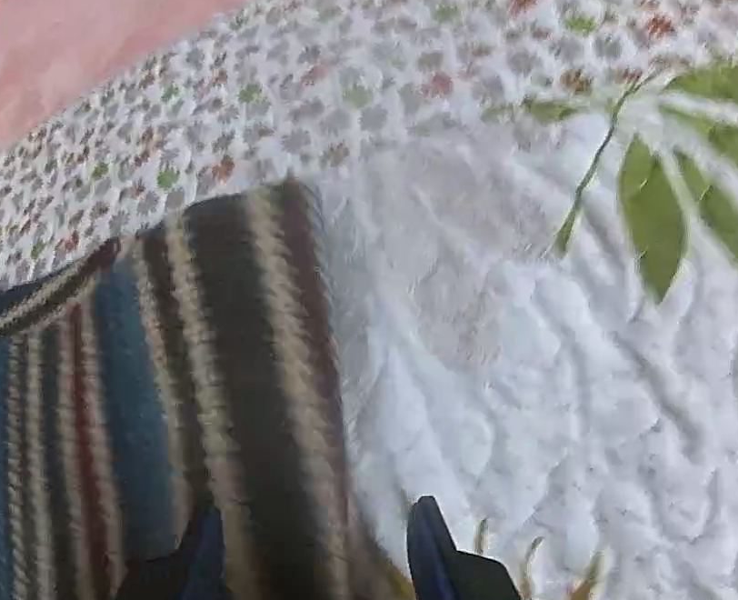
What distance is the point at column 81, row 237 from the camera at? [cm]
26.9 cm.
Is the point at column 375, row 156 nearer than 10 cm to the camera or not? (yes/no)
No.
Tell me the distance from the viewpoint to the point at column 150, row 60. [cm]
31.7 cm.
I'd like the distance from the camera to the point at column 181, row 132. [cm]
26.9 cm.
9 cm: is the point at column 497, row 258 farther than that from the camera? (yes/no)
Yes.
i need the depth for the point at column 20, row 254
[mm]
290 mm.
